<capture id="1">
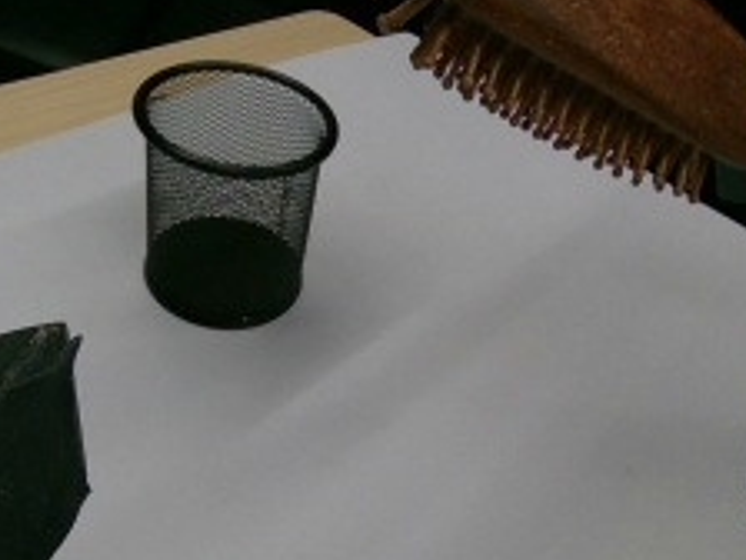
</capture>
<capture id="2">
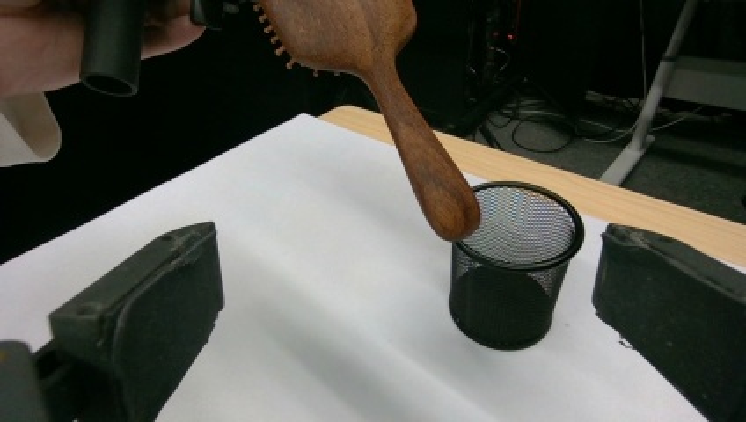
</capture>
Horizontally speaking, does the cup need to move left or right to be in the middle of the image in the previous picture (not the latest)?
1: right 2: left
1
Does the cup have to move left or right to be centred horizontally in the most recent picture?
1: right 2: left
2
